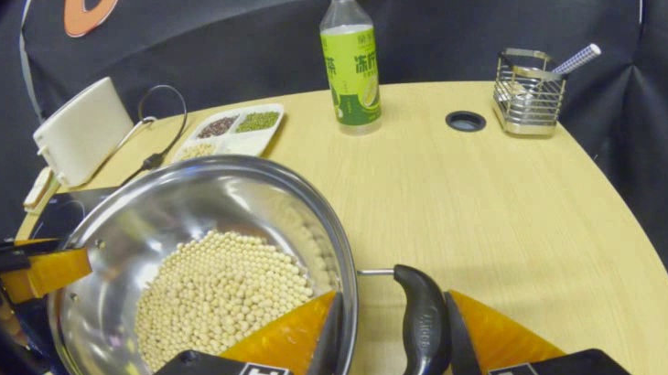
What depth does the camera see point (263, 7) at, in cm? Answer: 49.5 cm
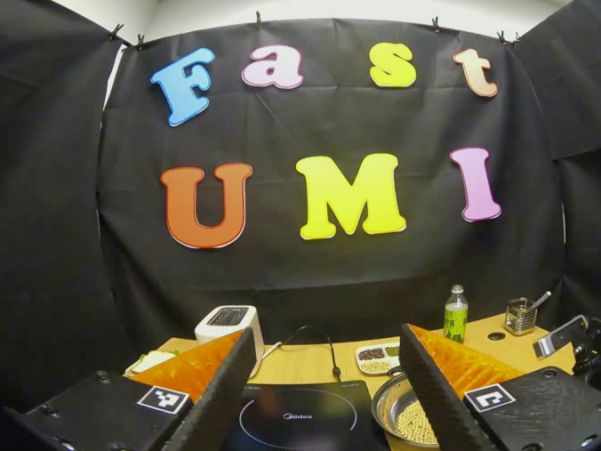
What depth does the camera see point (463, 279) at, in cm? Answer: 80.0 cm
